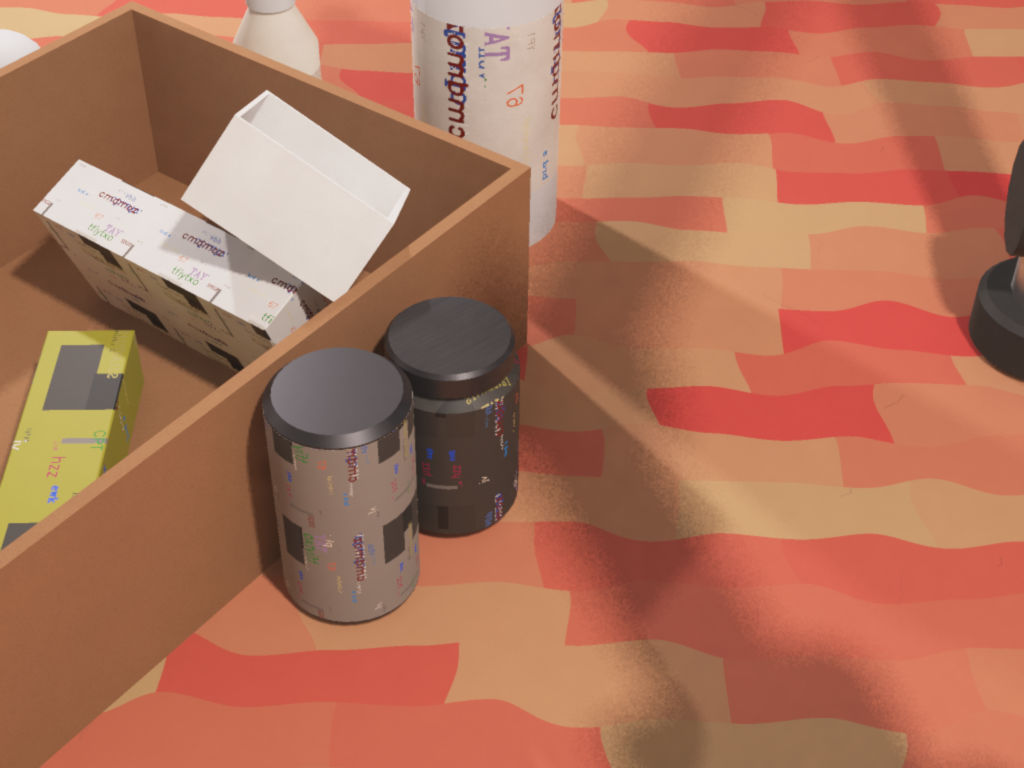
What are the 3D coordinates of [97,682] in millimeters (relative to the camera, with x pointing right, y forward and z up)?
(-183, 692, -132)

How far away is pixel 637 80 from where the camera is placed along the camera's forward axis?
1.124m

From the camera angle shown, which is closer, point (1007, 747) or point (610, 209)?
point (1007, 747)

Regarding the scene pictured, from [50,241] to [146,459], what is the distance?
1.171 ft

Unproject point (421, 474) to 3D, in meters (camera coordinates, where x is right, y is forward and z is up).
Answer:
(-0.044, 0.757, -0.044)

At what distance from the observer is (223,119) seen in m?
0.951

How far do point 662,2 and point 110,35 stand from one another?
45.7 centimetres

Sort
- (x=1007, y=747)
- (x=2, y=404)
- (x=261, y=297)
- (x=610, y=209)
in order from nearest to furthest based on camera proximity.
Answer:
(x=1007, y=747), (x=261, y=297), (x=2, y=404), (x=610, y=209)

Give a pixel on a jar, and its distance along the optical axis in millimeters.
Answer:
(460, 410), 728 millimeters

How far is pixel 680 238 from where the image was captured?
981 mm

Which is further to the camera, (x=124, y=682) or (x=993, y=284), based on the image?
(x=993, y=284)

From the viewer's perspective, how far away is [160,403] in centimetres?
85.6

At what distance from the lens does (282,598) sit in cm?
75.6

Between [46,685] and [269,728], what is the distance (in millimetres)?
99

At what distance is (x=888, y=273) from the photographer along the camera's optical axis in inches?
37.63

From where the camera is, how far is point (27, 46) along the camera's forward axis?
1.033m

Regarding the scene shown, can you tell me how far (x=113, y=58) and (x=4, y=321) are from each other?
17.5 cm

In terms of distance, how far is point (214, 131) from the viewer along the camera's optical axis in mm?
963

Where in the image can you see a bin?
(297, 195)
